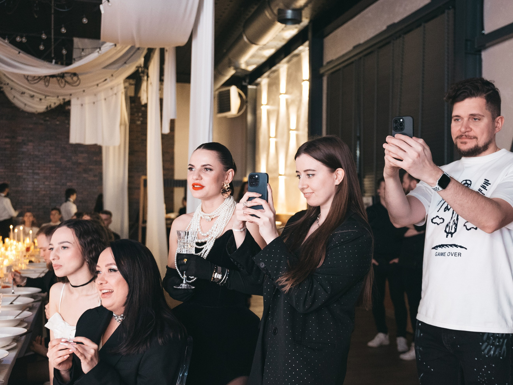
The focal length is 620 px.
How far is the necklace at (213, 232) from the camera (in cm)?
231.0
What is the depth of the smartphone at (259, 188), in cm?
196.0
